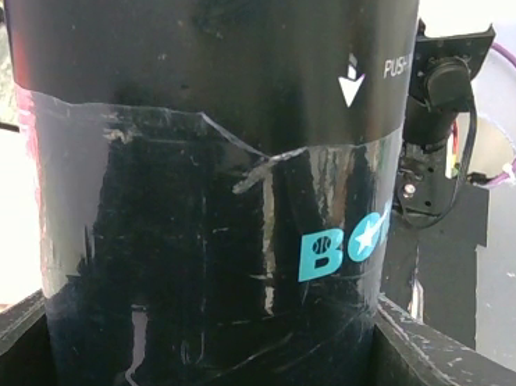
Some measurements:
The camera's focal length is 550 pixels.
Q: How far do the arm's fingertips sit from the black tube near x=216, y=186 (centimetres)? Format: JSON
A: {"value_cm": 8.2}
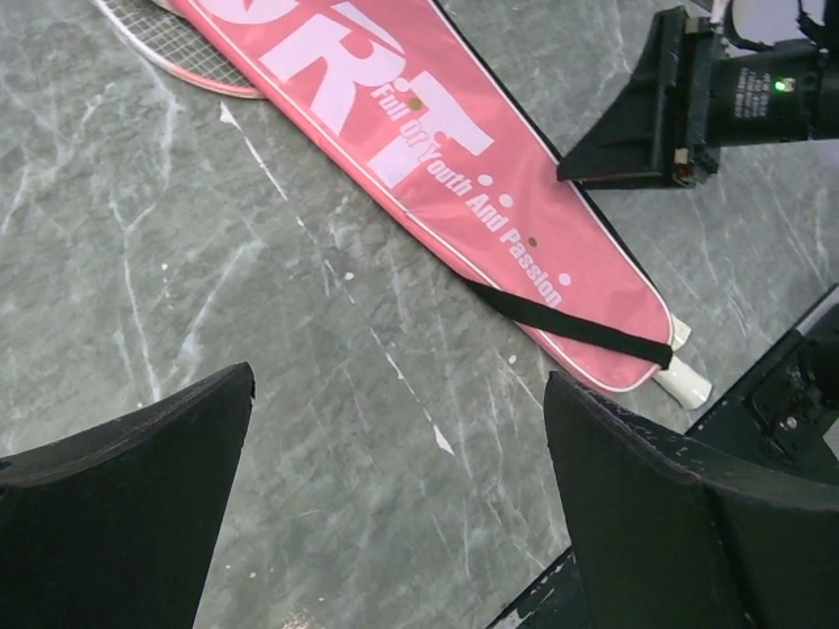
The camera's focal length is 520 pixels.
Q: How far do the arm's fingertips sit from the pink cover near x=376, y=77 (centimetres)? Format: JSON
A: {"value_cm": 33.6}
